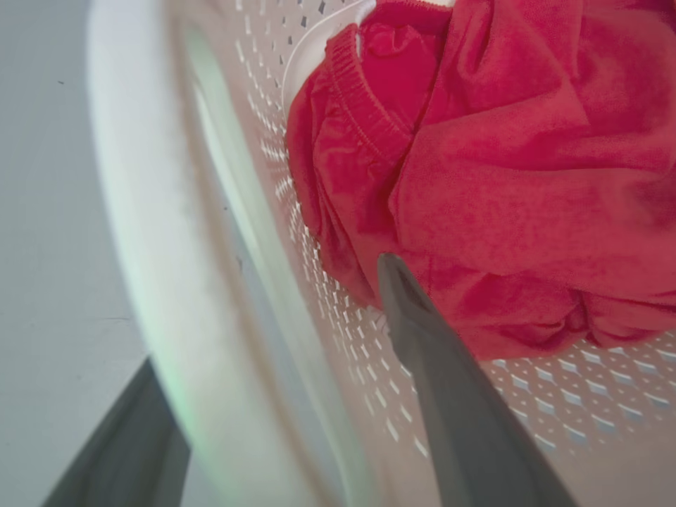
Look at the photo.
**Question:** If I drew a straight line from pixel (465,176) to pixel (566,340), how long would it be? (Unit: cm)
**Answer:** Approx. 10.1 cm

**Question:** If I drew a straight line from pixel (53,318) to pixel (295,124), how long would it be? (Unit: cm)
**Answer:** Approx. 18.8 cm

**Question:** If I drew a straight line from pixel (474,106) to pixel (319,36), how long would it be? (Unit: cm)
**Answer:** Approx. 8.4 cm

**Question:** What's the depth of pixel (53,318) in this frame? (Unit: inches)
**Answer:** Approx. 7.9 in

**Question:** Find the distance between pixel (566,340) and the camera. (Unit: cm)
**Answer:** Approx. 17.4 cm

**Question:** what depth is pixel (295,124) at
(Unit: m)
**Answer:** Approx. 0.175 m

